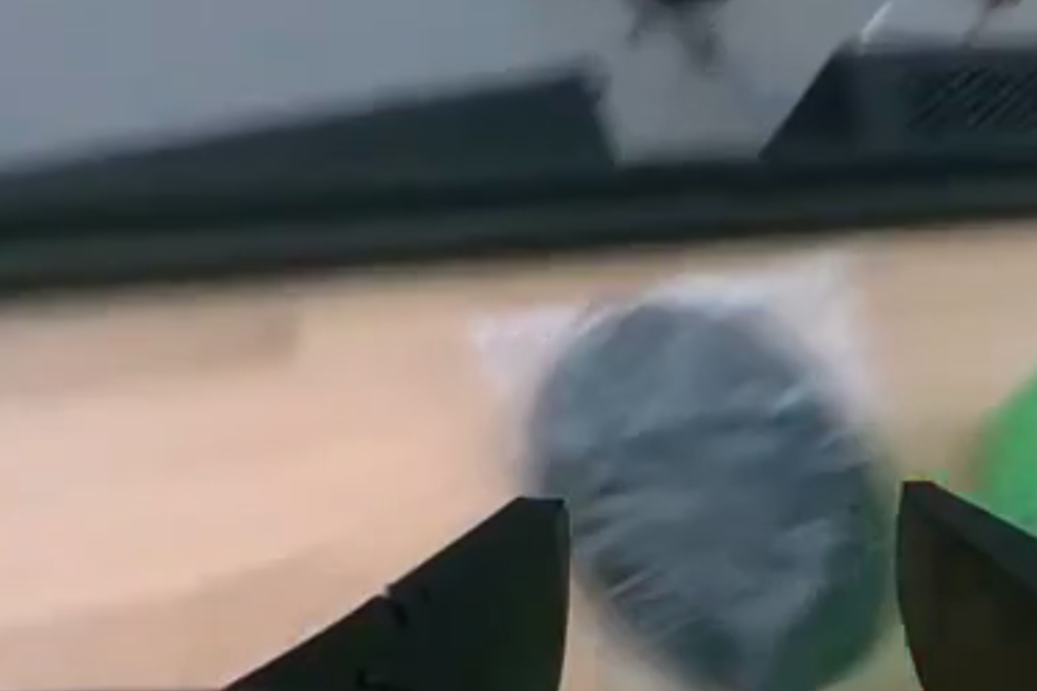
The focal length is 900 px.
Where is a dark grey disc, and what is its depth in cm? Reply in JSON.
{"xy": [698, 446], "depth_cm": 22.2}
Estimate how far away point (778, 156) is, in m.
0.238
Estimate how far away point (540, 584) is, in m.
0.087
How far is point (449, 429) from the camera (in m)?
0.210
